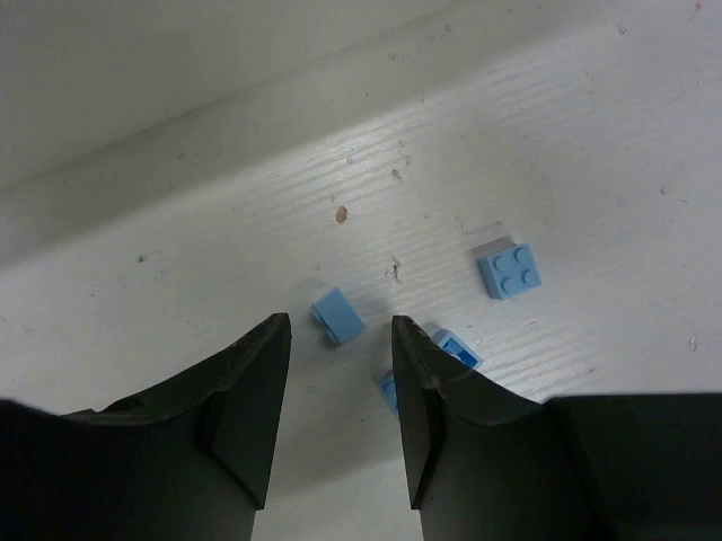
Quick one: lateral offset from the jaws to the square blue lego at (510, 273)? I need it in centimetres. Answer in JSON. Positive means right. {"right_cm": 5.7}
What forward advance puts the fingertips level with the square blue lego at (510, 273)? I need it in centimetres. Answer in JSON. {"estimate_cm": 1.6}
